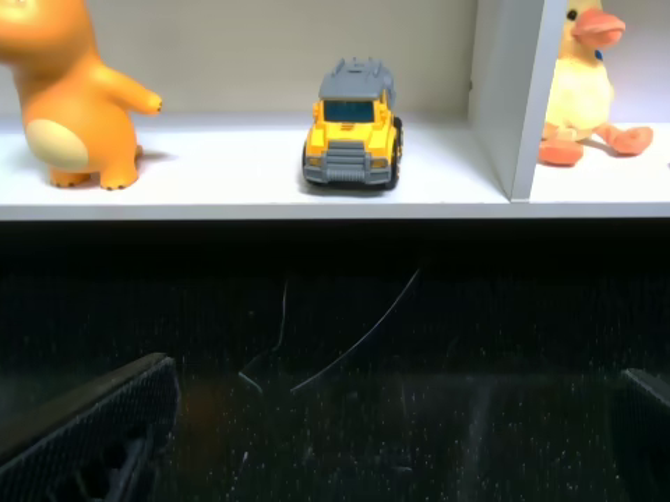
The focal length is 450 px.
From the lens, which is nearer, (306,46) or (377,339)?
(377,339)

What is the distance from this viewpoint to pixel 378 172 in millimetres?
280

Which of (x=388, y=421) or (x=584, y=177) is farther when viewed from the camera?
(x=584, y=177)

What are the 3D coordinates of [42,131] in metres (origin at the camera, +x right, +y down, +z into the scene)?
(-0.184, -0.075, 0.299)

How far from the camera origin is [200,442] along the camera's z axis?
0.260 metres

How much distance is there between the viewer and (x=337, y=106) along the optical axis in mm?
281

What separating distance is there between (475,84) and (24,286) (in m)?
0.422

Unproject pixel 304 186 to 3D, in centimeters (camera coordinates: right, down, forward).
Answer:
(-2.0, -4.5, 31.8)

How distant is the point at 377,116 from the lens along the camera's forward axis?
11.06 inches

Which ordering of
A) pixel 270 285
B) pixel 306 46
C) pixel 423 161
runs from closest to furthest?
1. pixel 423 161
2. pixel 270 285
3. pixel 306 46

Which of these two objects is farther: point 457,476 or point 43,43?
point 43,43

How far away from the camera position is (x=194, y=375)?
0.302m

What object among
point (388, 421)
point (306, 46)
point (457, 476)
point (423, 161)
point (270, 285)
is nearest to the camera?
point (457, 476)

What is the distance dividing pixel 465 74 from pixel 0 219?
0.395 m

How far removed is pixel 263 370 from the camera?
301 mm

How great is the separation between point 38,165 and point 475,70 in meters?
0.368

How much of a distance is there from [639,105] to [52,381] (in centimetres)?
51.4

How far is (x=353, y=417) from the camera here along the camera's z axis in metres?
0.265

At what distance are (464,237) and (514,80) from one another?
0.173 metres

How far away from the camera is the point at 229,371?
302 millimetres

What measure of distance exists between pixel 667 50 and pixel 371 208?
303 millimetres

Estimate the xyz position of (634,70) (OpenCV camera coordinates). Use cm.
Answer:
(26.0, -15.7, 37.1)

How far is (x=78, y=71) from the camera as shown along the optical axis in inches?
11.43
